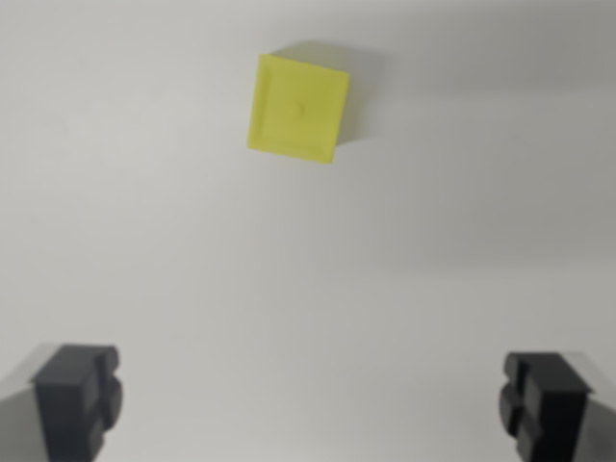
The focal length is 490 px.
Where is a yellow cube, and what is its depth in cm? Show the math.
Position in the image: (300, 96)
Edge pixels: (287, 155), (305, 64)
Size in pixels = √((305 - 287)² + (155 - 64)²) = 93 px
True size ≈ 5.3 cm
Distance = focal length × true size / size in pixels = 490 × 5.3 / 93 = 27.9 cm
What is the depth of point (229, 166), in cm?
35.1
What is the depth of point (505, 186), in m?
0.36
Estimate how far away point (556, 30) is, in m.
0.32
